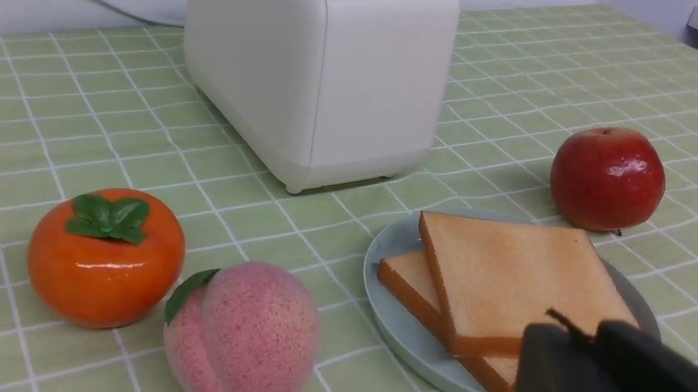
Query: Is the persimmon lost if only the right half of the frame is kept?
Result: yes
Query: Picture a shutter sliding down over the image from the top. Which gets covered first: the persimmon or the peach?
Result: the persimmon
Query: To switch this shot from landscape to portrait, suppose you rotate it a quarter turn to the left, counterclockwise. Would the persimmon then sit above or below the peach?
Result: below
